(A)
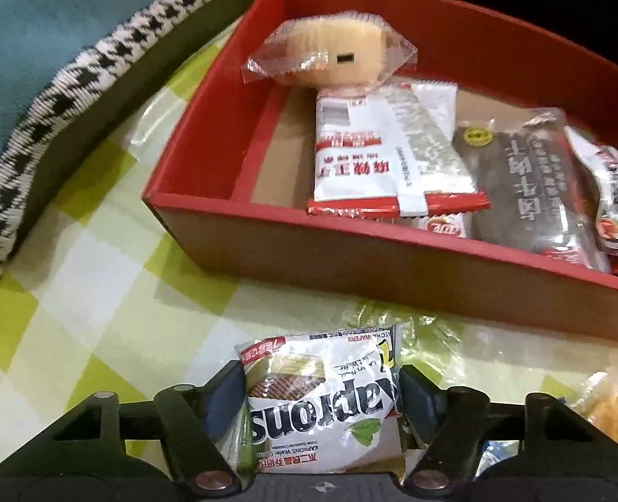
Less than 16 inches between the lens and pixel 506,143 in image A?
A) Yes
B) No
A

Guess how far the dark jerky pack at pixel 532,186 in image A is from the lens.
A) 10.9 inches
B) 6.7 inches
B

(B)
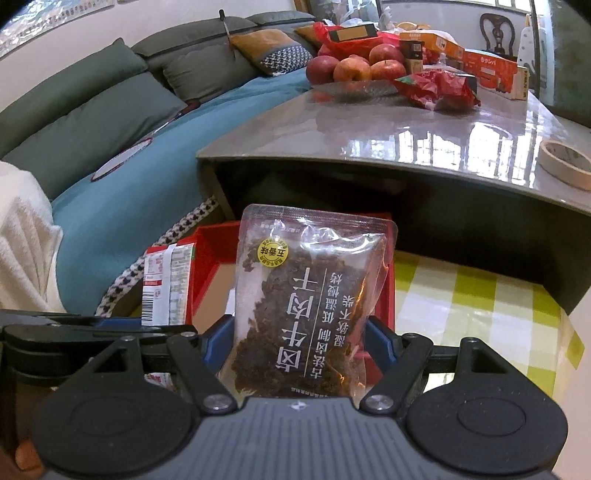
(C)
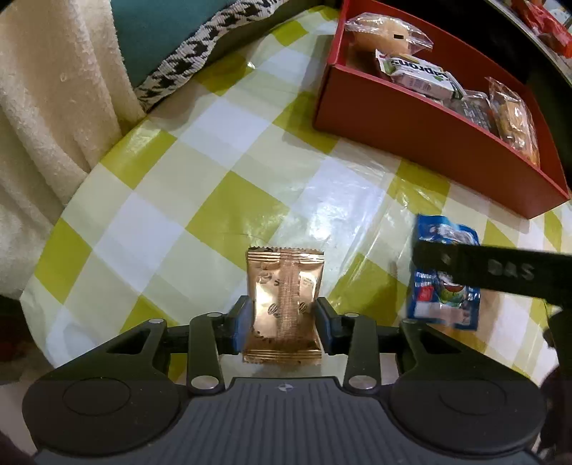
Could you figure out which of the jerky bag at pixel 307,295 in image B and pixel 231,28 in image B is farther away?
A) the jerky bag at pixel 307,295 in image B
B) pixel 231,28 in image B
B

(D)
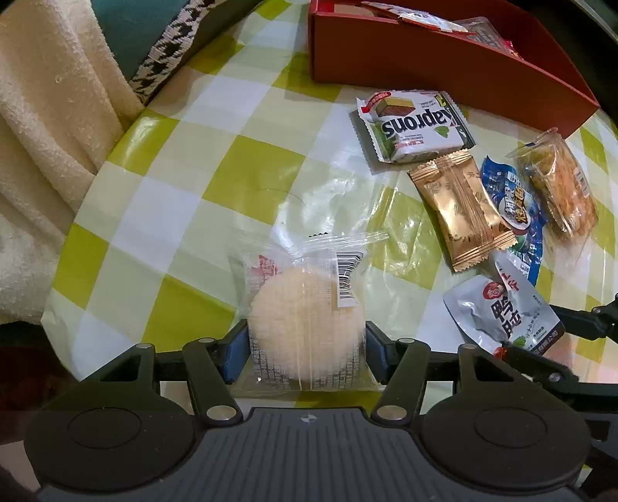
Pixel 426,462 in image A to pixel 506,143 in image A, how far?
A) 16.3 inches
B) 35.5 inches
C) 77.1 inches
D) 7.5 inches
D

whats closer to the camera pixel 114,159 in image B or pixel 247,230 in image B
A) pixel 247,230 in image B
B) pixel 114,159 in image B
A

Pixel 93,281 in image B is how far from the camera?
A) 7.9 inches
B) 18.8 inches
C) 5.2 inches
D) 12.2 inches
D

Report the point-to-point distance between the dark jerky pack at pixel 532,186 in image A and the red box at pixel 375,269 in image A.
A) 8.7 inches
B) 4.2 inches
B

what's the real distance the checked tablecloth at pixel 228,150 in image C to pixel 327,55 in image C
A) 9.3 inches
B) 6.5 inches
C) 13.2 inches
B

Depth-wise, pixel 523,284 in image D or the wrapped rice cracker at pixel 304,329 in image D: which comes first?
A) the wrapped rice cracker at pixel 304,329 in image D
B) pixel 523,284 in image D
A

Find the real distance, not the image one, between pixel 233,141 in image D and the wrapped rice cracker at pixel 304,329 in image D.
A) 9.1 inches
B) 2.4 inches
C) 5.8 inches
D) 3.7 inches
C

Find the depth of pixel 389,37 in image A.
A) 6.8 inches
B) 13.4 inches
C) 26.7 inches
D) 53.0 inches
A

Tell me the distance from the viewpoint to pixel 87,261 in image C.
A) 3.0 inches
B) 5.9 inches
B

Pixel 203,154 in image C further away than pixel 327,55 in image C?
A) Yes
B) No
B

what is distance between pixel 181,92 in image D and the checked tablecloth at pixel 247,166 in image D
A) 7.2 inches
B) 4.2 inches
B

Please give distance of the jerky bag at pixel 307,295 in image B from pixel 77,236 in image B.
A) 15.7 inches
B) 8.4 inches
A

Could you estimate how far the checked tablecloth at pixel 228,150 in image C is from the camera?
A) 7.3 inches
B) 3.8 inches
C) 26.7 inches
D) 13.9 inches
A

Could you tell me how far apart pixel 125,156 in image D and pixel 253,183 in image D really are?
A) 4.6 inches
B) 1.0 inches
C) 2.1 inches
A

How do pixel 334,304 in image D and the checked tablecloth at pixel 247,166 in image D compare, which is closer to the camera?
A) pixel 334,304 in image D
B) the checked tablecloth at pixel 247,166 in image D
A

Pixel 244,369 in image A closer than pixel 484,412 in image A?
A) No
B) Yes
A

